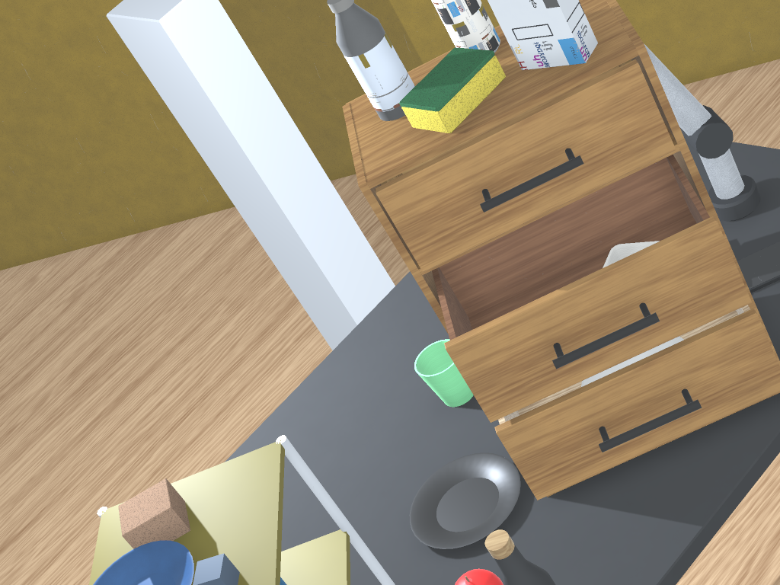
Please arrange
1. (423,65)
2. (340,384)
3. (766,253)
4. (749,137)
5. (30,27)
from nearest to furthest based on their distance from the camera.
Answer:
(423,65) < (766,253) < (340,384) < (749,137) < (30,27)

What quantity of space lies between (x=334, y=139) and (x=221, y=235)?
548 millimetres

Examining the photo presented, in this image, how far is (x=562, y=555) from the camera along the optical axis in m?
1.899

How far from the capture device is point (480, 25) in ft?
5.686

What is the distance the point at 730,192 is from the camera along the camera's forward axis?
222.8 cm

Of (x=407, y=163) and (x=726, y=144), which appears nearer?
(x=407, y=163)

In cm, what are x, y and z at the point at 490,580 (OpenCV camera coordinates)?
(13.1, 37.4, 184.9)

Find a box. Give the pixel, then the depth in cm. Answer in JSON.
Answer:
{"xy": [154, 516], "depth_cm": 168.4}

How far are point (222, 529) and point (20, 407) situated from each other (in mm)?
3240

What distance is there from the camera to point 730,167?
220.6 centimetres

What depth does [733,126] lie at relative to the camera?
4.071 m

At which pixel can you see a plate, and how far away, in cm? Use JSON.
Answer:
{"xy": [465, 500], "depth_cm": 205.5}

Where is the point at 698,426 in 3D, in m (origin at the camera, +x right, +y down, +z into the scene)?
(0.376, 0.163, 1.737)

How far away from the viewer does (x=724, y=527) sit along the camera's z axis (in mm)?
3025

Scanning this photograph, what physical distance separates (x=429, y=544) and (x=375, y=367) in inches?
18.04

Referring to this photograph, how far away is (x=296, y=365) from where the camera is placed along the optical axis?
4192 mm

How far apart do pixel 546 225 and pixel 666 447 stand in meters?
0.381

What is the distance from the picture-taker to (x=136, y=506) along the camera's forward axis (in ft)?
5.620

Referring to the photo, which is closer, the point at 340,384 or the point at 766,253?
the point at 766,253
